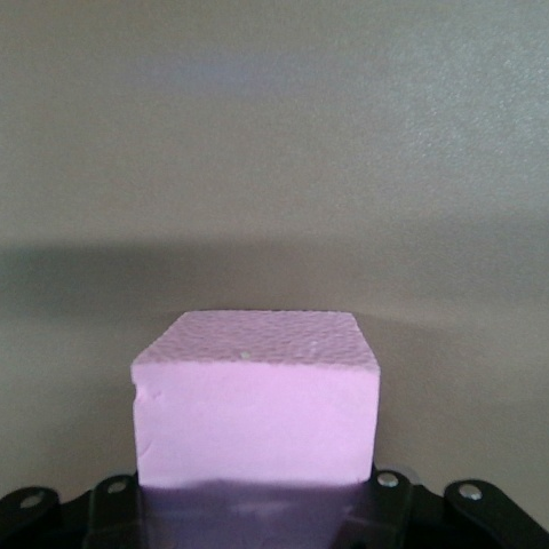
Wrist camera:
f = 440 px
Input: Determine whether the pink block is narrower than 10 centimetres. (yes/no)
Output: Yes
Input: Depth to the pink block, please. Measure in centimetres. Tell me briefly.
Output: Depth: 10.0 centimetres.
